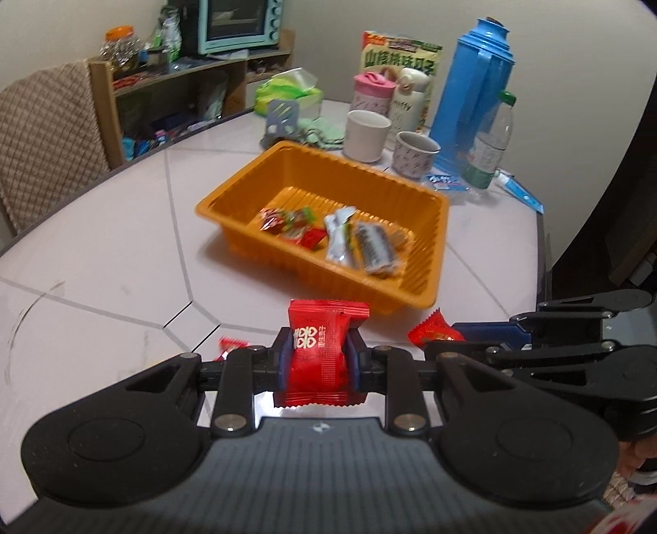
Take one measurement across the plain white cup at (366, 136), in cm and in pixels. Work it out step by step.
Physical size ≈ 7.7 cm
Opposite edges: (345, 131), (385, 141)
Size in pixels = √((385 - 345)² + (141 - 131)²) = 41 px
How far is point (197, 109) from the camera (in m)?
1.245
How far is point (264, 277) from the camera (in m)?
0.358
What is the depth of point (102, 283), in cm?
31.2
